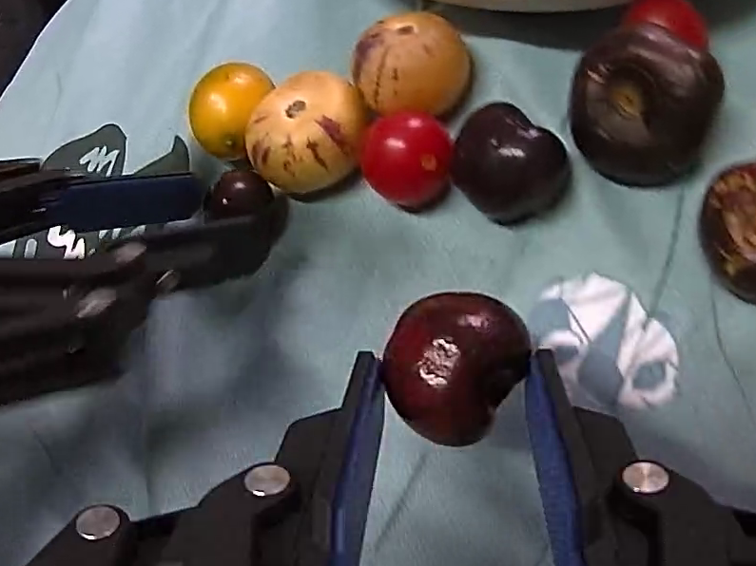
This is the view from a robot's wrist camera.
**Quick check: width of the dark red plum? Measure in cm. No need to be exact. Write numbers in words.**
Three centimetres.

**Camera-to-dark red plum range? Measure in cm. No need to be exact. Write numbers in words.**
Twelve centimetres.

